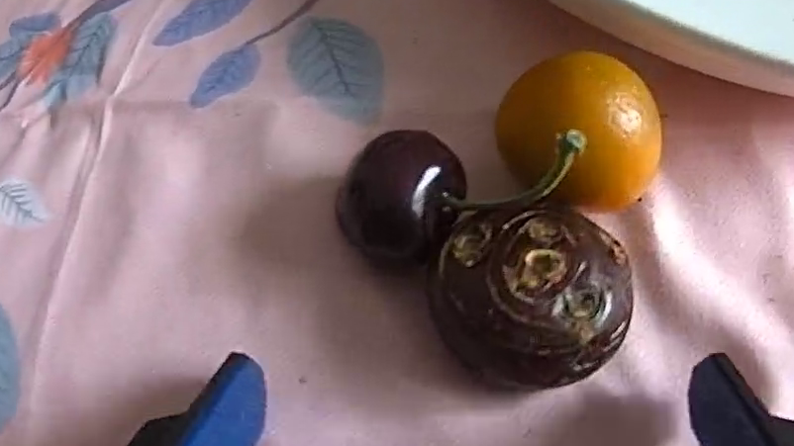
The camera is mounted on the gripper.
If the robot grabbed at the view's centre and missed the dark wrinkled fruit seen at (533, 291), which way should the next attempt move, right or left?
Right
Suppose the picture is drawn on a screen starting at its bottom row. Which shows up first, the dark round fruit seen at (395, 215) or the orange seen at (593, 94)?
The dark round fruit
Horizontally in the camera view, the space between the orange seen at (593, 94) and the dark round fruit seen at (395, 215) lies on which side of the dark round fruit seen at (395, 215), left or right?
Right
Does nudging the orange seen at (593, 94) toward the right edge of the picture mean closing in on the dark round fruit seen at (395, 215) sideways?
No
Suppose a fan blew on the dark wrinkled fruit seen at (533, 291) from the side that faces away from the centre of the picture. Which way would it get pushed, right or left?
Left
